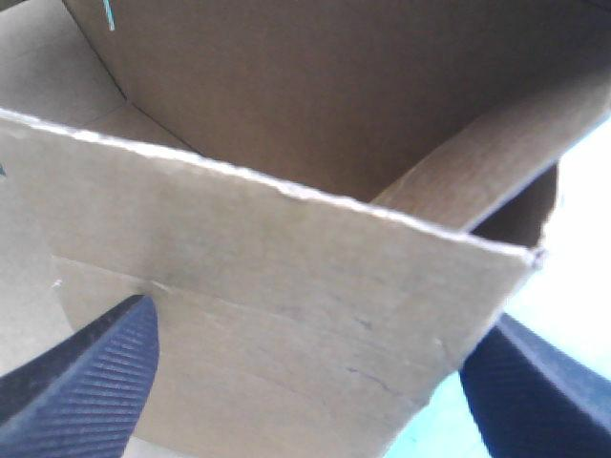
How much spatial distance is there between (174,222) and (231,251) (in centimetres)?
1.4

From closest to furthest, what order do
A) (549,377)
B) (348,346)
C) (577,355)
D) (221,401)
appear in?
(549,377), (348,346), (221,401), (577,355)

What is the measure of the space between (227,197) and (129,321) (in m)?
0.036

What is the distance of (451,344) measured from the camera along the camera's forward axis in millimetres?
103

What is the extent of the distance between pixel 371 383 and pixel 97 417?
64 millimetres

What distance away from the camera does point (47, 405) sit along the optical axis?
0.240 feet

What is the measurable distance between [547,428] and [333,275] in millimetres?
47

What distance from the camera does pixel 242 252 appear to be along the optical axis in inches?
4.10

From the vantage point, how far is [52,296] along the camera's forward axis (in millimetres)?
270

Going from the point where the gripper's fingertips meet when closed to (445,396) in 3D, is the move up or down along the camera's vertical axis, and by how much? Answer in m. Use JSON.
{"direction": "down", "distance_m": 0.066}

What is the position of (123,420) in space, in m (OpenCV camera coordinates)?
(-0.039, 0.046, 0.103)

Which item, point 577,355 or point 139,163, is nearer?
point 139,163

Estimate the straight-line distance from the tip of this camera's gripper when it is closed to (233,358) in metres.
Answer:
0.026

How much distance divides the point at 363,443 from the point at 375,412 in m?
0.019

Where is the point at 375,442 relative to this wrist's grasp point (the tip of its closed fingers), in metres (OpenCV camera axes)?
(0.019, 0.037, 0.016)

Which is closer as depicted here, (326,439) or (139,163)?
(139,163)

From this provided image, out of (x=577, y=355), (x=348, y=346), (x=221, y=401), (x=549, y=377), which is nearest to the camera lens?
(x=549, y=377)

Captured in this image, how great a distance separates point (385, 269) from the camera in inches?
3.74

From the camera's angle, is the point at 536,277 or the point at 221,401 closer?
the point at 221,401

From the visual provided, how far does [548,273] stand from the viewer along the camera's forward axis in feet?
0.956

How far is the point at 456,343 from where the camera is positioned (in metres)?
0.102

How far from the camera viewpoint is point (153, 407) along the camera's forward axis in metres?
0.172

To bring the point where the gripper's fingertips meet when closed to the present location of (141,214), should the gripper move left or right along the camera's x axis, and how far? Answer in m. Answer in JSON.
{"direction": "left", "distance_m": 0.038}

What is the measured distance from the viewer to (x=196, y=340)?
132 millimetres

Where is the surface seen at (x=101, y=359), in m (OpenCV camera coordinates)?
(-0.039, 0.029, 0.092)

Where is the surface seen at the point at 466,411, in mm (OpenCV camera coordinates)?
(82, 104, 241)

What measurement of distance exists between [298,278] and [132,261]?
0.146 feet
